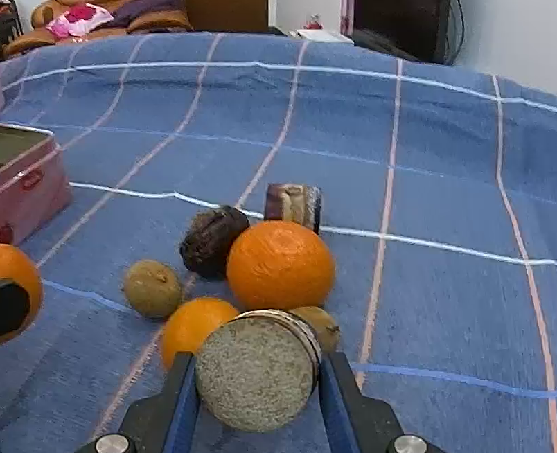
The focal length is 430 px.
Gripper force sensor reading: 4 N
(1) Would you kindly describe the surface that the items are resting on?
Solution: They are resting on a blue cloth with white, light blue and pinkish-orange lines.
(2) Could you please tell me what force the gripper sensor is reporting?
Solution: 4 N
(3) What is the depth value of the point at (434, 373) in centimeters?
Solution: 16.2 cm
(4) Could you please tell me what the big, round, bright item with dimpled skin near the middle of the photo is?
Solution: An orange fruit
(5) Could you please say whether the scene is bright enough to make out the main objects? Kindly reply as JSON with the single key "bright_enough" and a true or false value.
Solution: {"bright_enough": true}
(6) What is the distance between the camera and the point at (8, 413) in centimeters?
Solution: 13.5 cm
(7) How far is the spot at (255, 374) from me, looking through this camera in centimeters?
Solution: 10.6 cm
